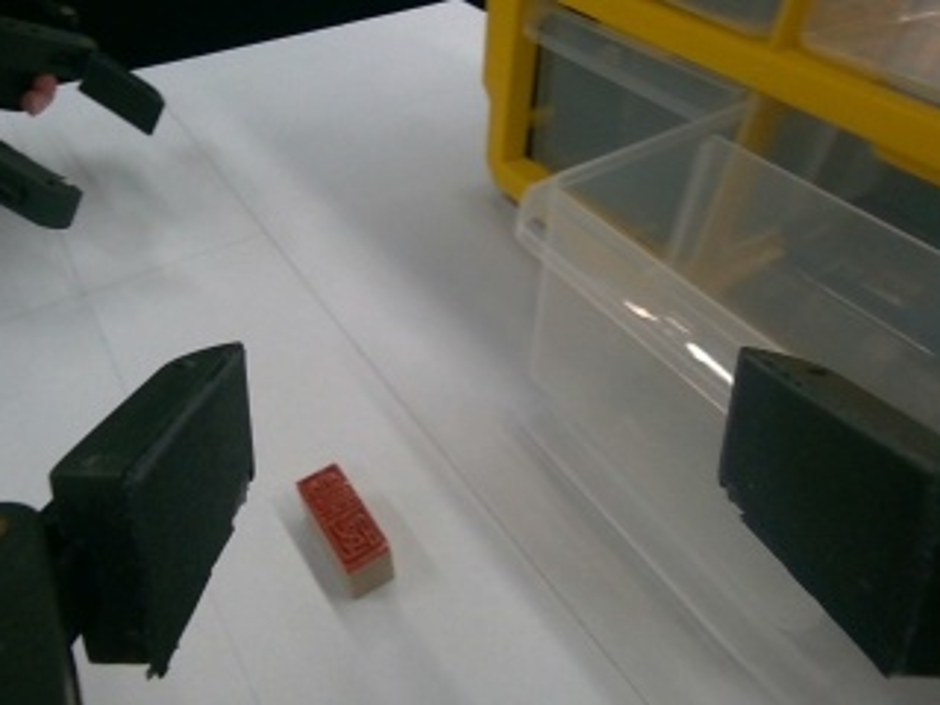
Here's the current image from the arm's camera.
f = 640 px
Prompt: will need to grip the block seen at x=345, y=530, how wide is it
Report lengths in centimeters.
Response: 1.6 centimeters

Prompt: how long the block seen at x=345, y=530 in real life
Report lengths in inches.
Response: 1.6 inches

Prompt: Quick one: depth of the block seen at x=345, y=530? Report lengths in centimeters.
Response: 19.2 centimeters

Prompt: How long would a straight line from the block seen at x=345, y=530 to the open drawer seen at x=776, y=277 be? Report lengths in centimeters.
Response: 15.6 centimeters

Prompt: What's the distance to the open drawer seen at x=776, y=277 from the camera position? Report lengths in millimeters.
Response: 202 millimeters

